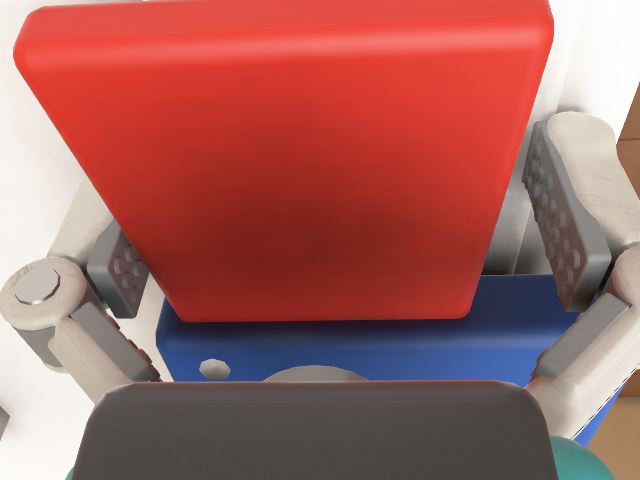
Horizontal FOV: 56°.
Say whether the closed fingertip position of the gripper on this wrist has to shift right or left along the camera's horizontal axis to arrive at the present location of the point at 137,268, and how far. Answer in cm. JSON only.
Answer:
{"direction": "left", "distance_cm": 3.6}

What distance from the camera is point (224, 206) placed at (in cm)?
8.8

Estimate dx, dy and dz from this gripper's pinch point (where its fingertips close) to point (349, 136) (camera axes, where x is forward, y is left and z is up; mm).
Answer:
(-44, 1, -5)

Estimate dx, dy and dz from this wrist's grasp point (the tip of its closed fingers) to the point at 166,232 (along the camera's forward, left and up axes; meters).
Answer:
(-0.025, 0.029, -0.017)

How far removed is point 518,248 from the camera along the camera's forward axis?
136 mm

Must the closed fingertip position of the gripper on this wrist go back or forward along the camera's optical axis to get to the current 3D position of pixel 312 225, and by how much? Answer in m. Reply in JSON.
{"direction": "back", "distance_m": 0.027}

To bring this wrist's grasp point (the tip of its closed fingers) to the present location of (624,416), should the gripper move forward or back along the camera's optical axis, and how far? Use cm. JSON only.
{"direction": "forward", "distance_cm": 175.3}

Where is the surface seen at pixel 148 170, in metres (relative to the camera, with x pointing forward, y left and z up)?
(0.081, 0.023, 0.009)

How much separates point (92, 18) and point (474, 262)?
0.221 feet

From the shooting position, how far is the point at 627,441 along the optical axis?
71.61 inches

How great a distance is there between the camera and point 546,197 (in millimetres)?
105

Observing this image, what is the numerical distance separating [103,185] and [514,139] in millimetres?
56

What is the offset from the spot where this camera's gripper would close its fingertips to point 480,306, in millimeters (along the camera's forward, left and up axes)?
(2, -28, -31)

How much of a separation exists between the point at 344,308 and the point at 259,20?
0.064 metres

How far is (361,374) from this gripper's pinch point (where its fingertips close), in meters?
0.047

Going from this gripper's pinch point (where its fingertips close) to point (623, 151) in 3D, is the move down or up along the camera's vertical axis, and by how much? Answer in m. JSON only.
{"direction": "up", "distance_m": 0.157}

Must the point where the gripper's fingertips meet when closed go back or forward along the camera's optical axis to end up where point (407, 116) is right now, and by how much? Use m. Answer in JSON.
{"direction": "back", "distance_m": 0.048}

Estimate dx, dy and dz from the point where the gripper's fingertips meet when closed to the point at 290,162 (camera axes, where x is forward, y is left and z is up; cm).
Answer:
(-4.0, 0.9, -0.8)

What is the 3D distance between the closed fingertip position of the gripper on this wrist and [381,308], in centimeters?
3.2

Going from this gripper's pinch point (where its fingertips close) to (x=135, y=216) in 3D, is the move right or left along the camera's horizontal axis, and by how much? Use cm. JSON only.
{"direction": "left", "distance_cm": 3.2}
